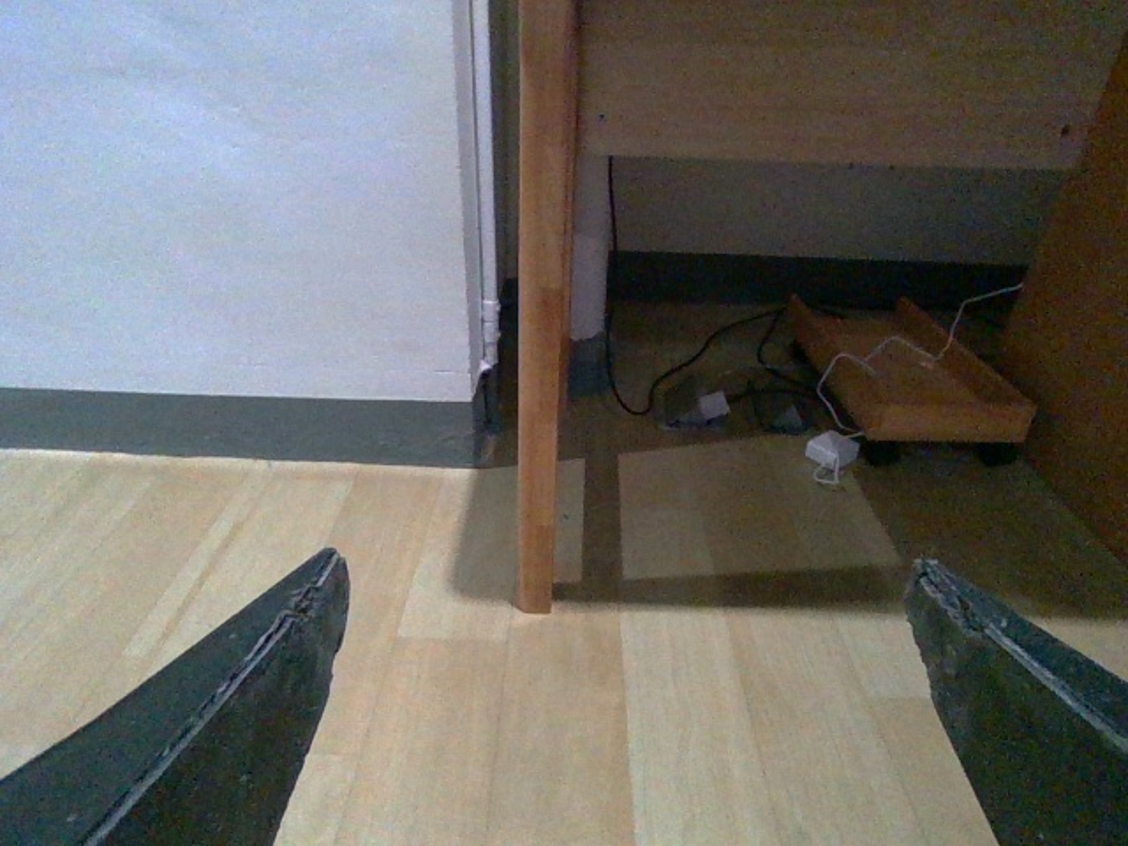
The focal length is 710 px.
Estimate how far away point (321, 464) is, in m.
1.033
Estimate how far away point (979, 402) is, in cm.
102.0
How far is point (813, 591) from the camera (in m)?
0.821
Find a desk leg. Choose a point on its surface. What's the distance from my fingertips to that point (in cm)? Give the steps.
Where the fingertips would meet: pixel (625, 581), depth ≈ 10.2 cm
Desk leg: pixel (547, 300), depth ≈ 59.5 cm
Ahead = object depth - fingertip depth = 59.5 - 10.2 = 49.3 cm
Right of the fingertips ≈ -2.2 cm
Down from the fingertips ≈ -13.3 cm
Total distance = √(ahead² + right² + down²) = √(49.3² + (-2.2)² + (-13.3)²) = 51.1 cm
